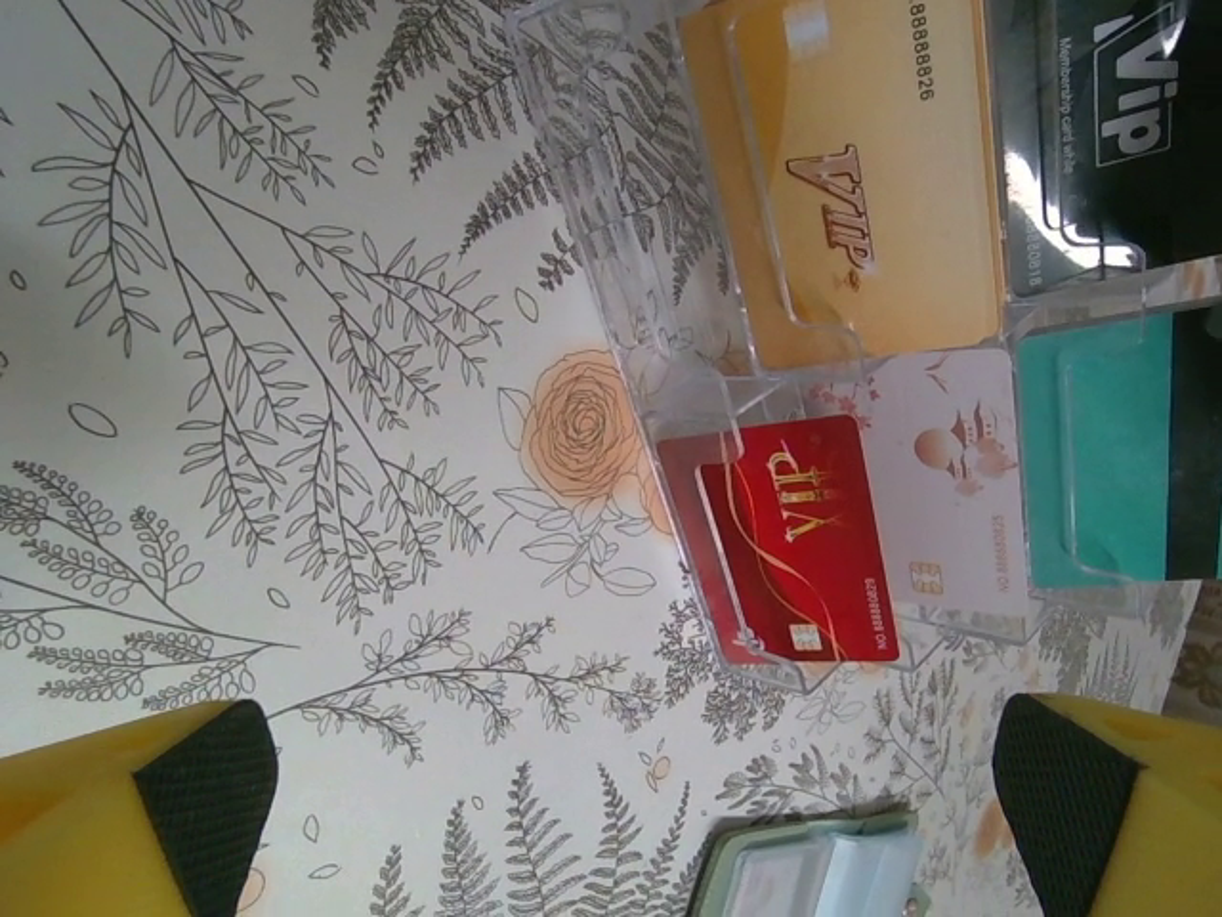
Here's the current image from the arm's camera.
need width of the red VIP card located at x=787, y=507 5.4 centimetres
